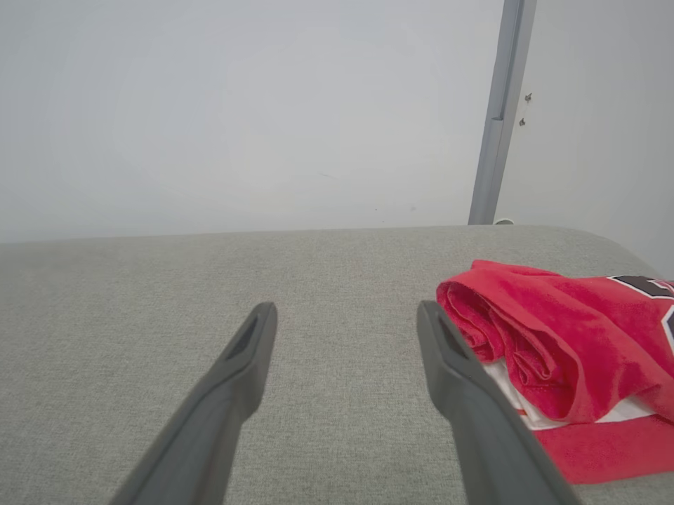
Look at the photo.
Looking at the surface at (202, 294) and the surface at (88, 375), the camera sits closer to the surface at (88, 375).
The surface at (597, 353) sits 7.6 inches from the camera.
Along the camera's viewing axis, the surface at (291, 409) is 8.8 inches out.
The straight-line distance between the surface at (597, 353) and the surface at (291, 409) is 7.4 inches.
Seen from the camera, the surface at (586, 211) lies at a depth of 27.3 inches.
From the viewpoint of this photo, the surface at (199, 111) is 20.8 inches away.
